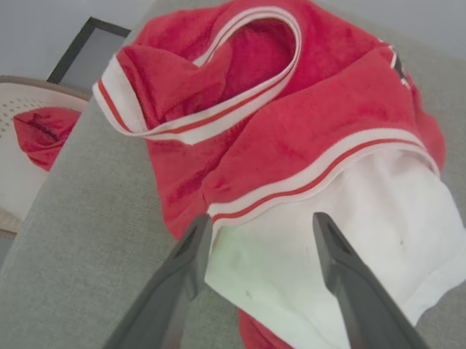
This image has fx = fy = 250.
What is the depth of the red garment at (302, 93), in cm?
14.1
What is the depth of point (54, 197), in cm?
17.8
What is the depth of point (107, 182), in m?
0.180
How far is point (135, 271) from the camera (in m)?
0.164
